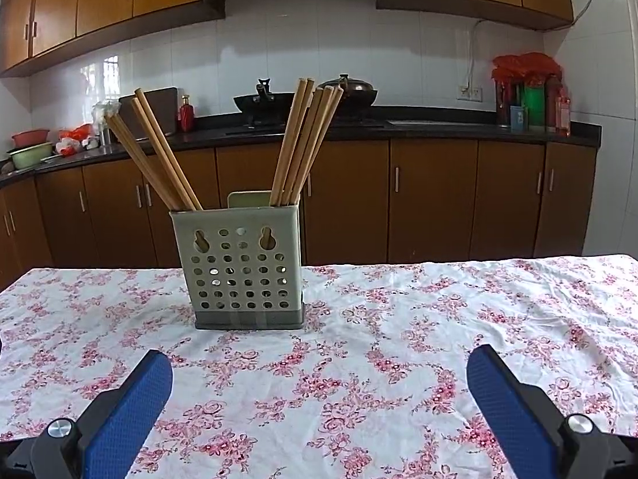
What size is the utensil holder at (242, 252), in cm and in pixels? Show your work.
Actual size ≈ 15.4 cm
Edge pixels: (234, 192), (240, 329)
Size in pixels = √((240 - 234)² + (329 - 192)²) = 137 px
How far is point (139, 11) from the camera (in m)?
1.363
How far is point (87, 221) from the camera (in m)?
1.579
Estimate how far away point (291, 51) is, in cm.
179.8
